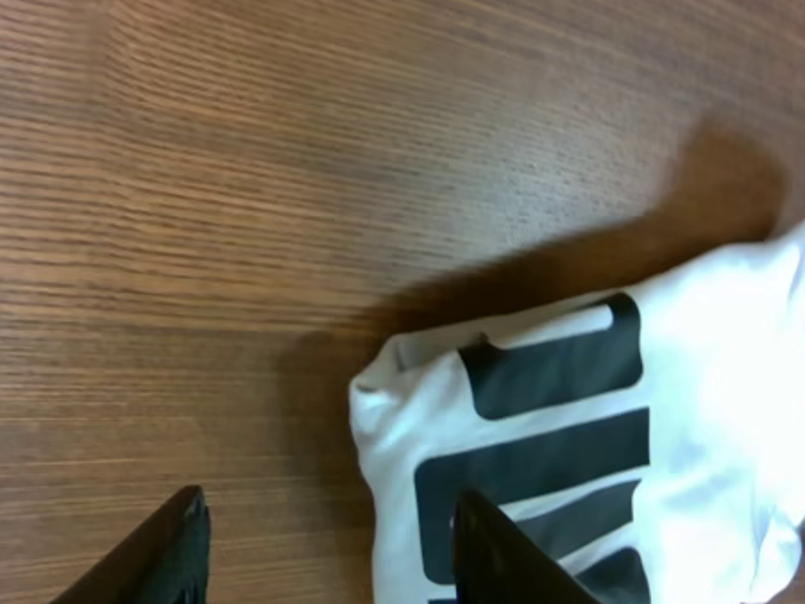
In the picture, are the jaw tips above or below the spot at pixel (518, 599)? above
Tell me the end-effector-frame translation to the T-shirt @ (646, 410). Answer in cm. right: 10.6 centimeters, down: 4.4 centimeters and forward: 9.1 centimeters
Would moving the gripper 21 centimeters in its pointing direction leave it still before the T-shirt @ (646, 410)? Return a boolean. false
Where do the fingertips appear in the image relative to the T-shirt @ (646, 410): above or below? below
